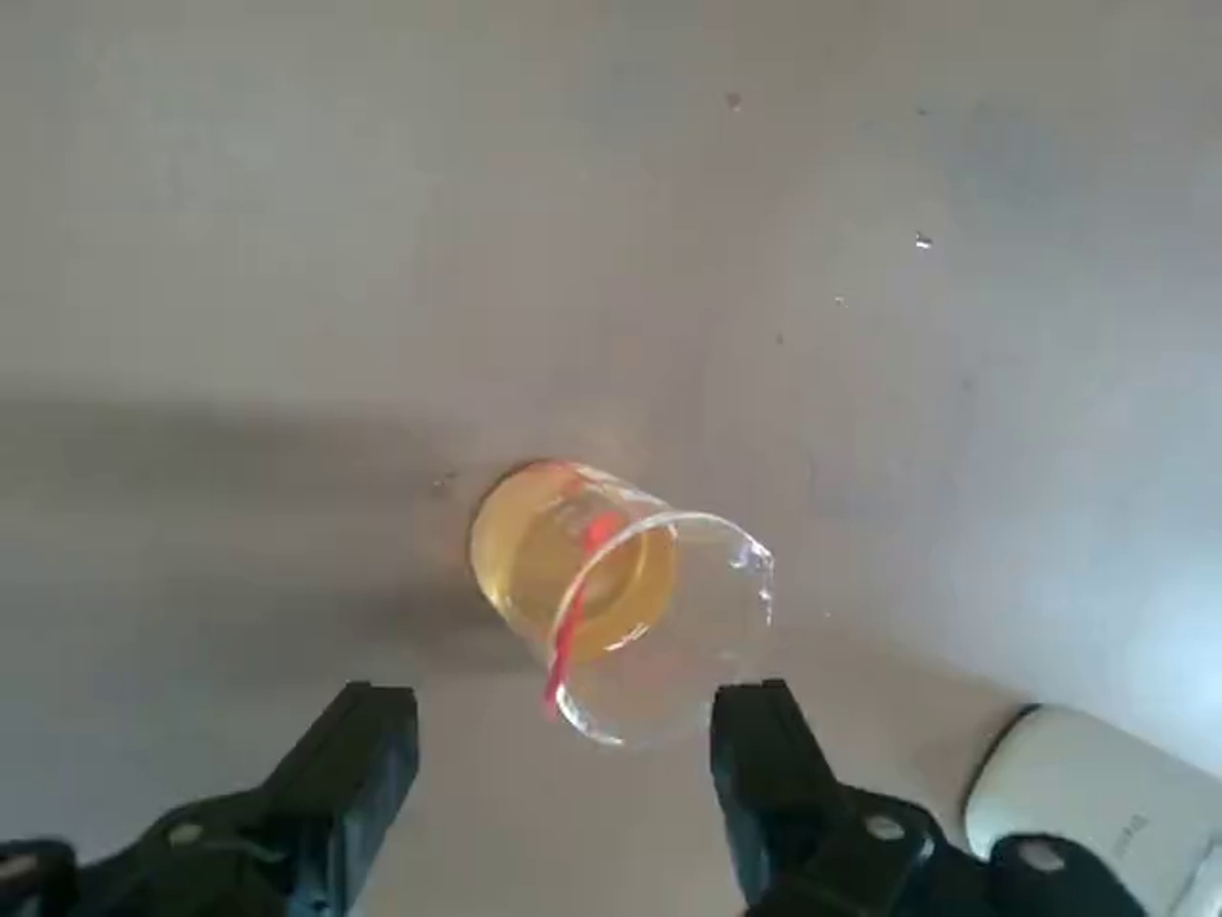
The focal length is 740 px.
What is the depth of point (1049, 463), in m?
0.442
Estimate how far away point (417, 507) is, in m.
0.280
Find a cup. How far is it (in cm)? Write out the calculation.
Location: (638, 597)
Edge pixels: (472, 557), (752, 665)
Apparent size = sqrt((752 - 472)^2 + (665 - 557)^2) = 300 px
Actual size ≈ 11.1 cm
Distance from the camera = focal length * actual size / apparent size = 740 * 11.1 / 300 = 27.4 cm
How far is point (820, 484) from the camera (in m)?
0.366
